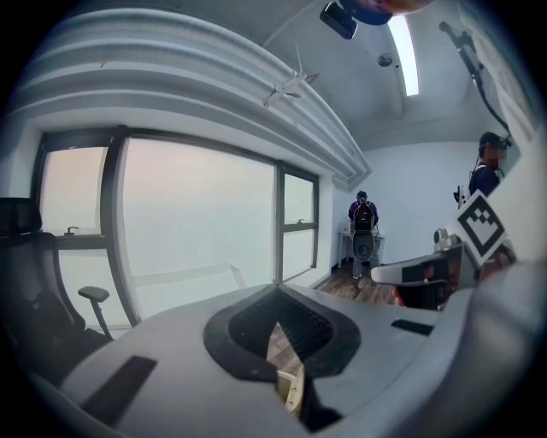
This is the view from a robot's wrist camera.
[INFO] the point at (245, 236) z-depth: 142.9 centimeters
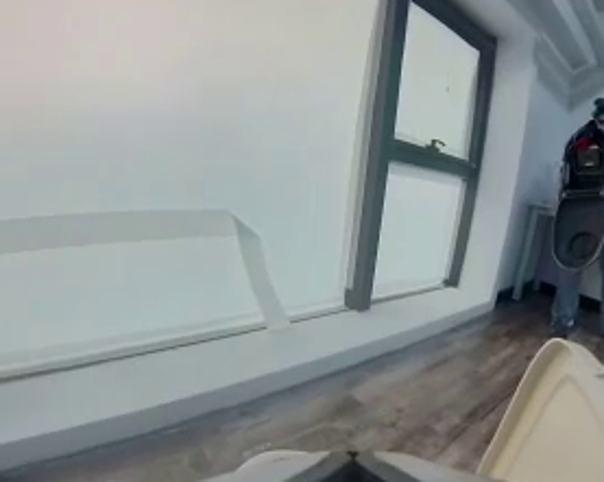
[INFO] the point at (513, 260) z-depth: 207.1 centimeters
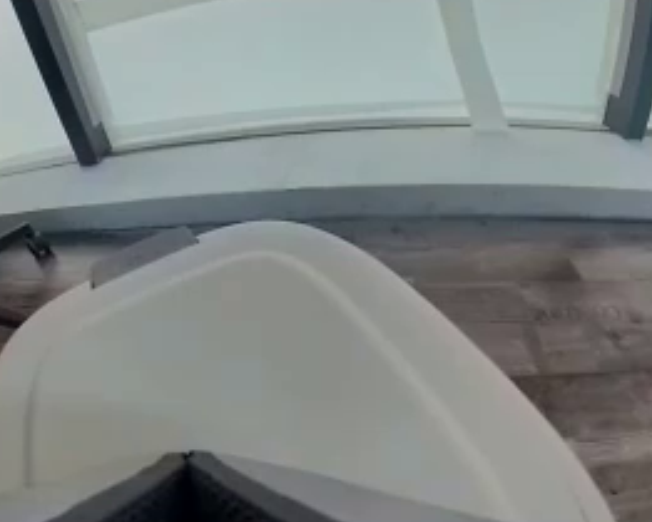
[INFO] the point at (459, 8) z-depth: 92.0 centimeters
